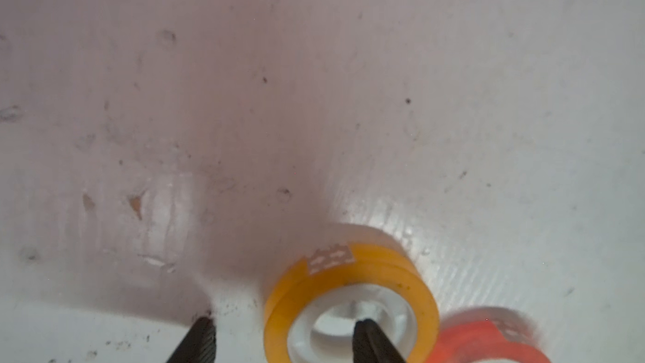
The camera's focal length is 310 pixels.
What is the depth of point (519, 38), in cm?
7.4
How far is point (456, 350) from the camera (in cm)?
10.5
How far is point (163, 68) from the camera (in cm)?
7.2
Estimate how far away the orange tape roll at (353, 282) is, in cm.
9.6
